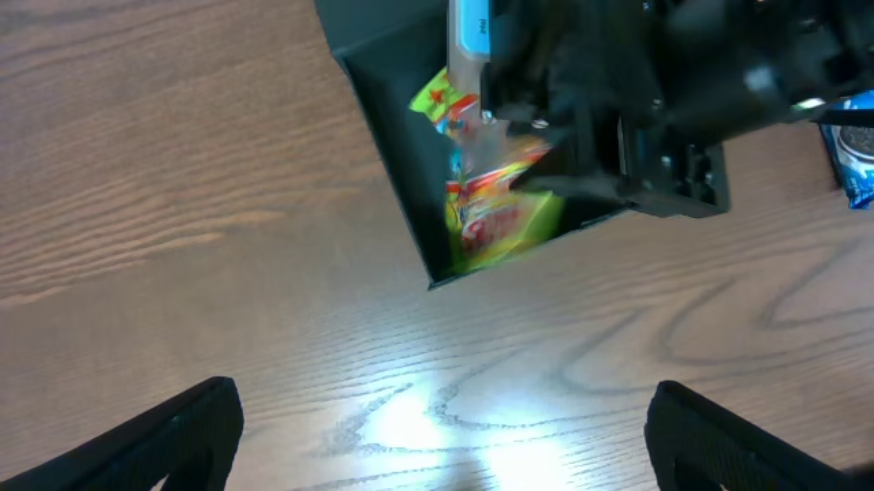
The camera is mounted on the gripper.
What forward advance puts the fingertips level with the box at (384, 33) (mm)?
272
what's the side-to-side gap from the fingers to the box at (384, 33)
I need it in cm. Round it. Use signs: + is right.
-4
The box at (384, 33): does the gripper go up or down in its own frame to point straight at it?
up
